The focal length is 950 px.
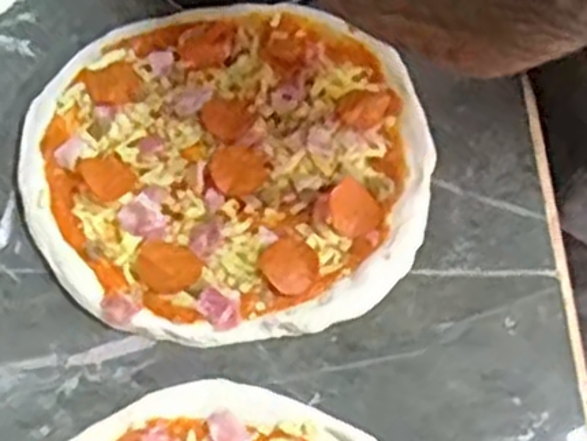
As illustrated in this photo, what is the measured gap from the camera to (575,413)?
58.1 cm

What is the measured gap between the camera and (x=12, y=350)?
59.0 cm

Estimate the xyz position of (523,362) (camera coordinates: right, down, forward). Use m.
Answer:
(0.143, 0.089, 0.600)

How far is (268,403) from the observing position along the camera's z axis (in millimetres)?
568

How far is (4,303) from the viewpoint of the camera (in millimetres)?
607

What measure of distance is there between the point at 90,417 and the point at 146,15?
0.32m

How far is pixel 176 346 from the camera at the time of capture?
58.6 cm

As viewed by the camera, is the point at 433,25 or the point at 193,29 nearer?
the point at 433,25

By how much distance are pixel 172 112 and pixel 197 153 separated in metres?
0.04

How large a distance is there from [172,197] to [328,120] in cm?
12.3

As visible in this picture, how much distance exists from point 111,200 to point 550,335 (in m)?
0.30

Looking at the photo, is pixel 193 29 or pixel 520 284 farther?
pixel 193 29

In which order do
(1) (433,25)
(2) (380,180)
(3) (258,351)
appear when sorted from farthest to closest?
(2) (380,180)
(3) (258,351)
(1) (433,25)

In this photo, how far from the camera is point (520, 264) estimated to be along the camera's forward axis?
0.64m

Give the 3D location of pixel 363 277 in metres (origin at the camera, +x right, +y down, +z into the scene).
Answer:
(0.045, 0.037, 0.615)

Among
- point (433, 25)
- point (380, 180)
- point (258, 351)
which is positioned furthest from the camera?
point (380, 180)

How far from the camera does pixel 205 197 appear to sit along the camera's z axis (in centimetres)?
64.0

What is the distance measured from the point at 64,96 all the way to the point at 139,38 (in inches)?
2.95

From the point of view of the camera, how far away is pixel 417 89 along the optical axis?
2.245 feet

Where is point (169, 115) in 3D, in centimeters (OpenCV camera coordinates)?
(-8.8, -7.5, 67.3)

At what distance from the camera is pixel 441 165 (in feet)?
2.19

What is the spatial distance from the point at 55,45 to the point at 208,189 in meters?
0.18
